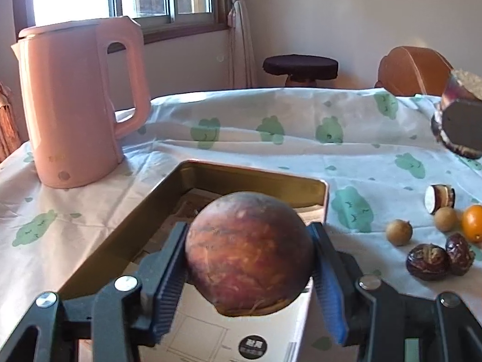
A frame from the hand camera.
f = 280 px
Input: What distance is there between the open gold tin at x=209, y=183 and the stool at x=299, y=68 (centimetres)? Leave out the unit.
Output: 184.8
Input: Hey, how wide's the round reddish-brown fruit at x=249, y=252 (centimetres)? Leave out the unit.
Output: 4.4
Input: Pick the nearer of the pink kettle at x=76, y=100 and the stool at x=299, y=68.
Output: pink kettle
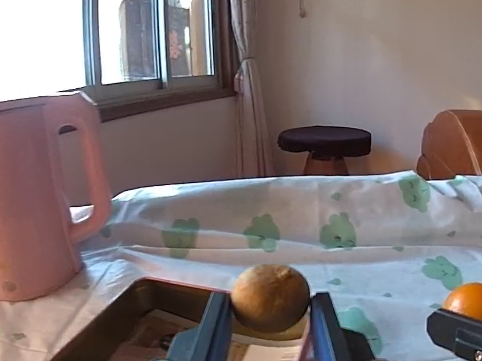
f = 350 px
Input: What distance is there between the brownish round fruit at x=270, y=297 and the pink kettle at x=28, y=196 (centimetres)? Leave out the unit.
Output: 31.8
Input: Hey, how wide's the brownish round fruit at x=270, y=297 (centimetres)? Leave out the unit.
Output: 2.6
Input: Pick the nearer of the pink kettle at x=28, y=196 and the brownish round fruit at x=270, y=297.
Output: brownish round fruit
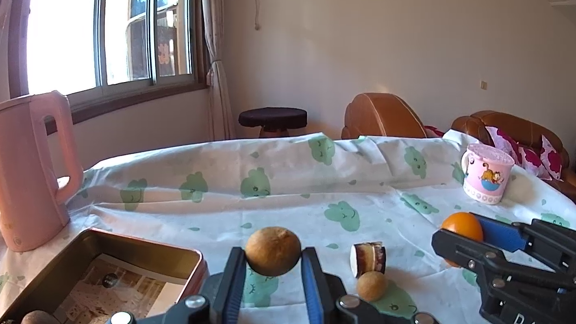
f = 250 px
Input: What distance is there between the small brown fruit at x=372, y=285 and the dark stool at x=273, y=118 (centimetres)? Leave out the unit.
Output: 186.9
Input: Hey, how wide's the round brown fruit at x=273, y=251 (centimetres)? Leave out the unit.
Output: 2.6
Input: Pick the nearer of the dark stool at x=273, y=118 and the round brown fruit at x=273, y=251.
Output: round brown fruit
